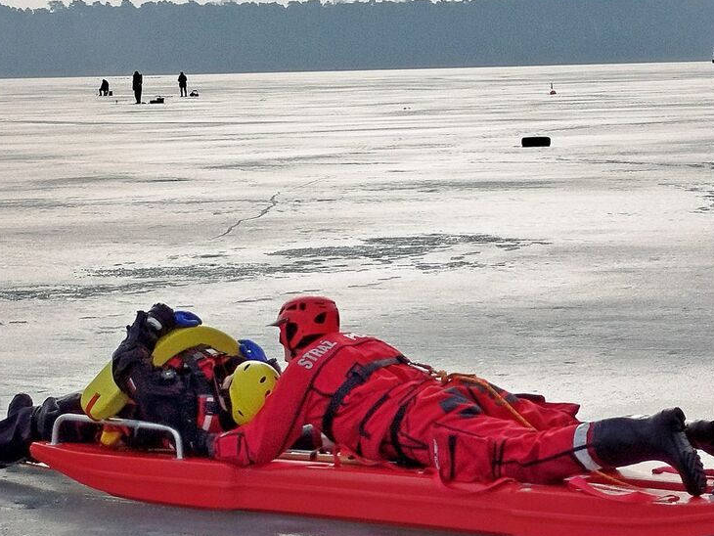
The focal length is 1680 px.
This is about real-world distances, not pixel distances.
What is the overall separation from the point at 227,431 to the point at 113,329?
152 inches

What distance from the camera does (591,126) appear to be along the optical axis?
123 ft

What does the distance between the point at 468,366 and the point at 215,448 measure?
2631 millimetres

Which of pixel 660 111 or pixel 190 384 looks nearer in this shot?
pixel 190 384

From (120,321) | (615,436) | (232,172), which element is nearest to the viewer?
(615,436)

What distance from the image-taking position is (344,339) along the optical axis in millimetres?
5600

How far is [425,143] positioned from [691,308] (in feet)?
71.7

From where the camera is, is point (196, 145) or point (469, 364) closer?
point (469, 364)

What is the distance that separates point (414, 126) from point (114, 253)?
1056 inches

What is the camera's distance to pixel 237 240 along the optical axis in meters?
14.7

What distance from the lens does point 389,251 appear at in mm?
13457

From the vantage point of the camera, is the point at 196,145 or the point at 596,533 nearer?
the point at 596,533

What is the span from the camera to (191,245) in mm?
14492

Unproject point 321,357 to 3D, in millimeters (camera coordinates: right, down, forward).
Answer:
(-117, 294, 5510)

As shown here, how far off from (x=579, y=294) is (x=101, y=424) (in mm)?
5079

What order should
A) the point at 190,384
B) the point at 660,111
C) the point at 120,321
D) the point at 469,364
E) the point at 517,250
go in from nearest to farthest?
the point at 190,384
the point at 469,364
the point at 120,321
the point at 517,250
the point at 660,111

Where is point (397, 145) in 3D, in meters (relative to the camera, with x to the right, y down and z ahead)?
(0.76, -2.29, 31.42)

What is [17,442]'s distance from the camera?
21.4 feet

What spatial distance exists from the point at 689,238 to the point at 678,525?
9207 millimetres

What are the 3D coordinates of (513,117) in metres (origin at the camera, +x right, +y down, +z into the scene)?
(4.12, -3.96, 44.36)

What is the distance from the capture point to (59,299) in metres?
11.2

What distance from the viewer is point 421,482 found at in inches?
210

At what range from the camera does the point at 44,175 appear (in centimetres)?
2481
